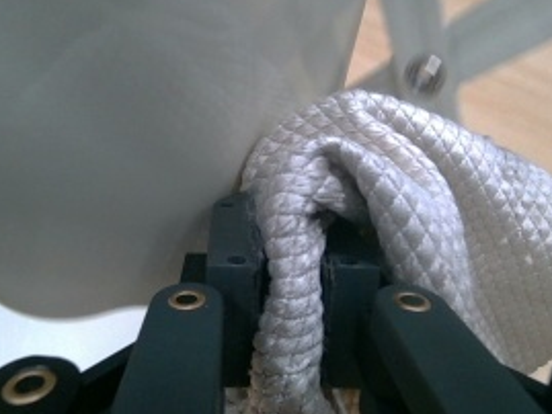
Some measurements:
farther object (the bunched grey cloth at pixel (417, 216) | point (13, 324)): point (13, 324)
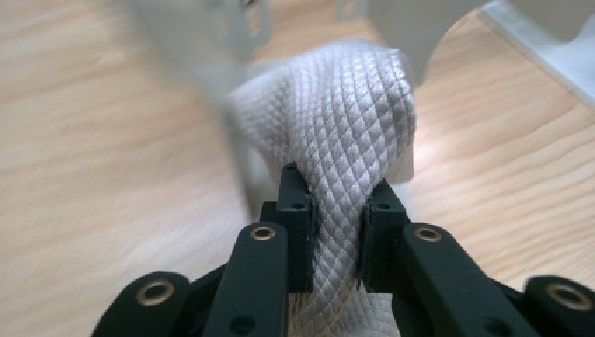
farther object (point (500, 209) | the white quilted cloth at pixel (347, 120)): point (500, 209)
